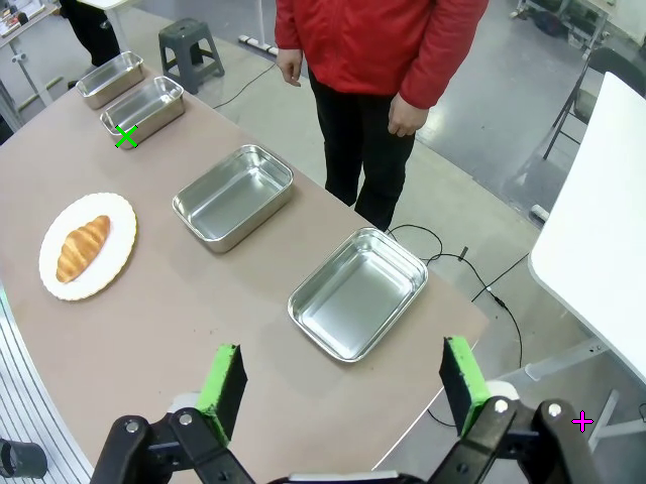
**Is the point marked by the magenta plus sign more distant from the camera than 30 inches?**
Yes

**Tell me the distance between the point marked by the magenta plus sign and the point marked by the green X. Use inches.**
74.8 inches

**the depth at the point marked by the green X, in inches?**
25.8 inches

